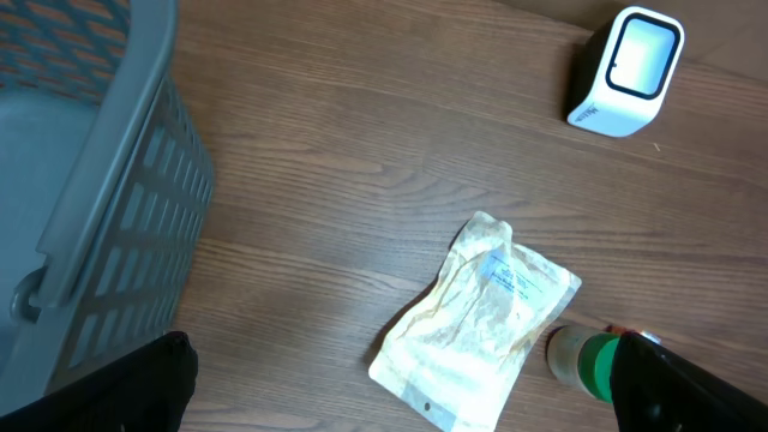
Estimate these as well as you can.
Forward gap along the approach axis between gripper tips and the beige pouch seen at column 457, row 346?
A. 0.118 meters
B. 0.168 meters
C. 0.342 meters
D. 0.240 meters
D
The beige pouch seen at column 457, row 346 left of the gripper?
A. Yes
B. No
B
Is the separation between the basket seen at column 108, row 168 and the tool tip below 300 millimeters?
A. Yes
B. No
A
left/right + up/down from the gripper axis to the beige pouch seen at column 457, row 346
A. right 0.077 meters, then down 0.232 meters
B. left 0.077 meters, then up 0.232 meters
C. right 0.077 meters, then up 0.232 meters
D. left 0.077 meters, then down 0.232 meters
A
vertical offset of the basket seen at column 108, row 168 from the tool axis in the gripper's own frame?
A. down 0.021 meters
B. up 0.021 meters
B
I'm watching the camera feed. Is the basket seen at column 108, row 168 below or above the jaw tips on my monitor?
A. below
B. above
B
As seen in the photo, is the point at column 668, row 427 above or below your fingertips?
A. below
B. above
A
